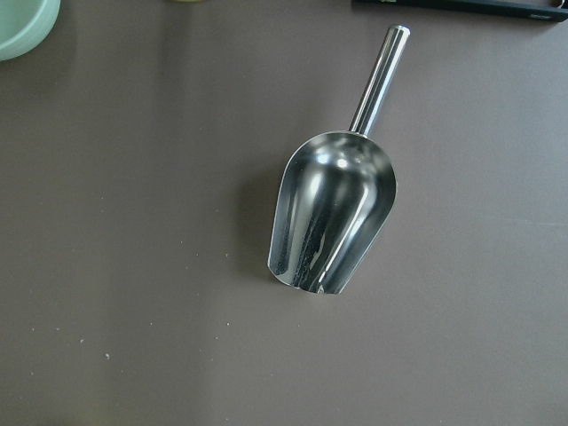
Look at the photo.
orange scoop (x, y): not visible
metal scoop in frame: yes
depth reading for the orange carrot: not in frame
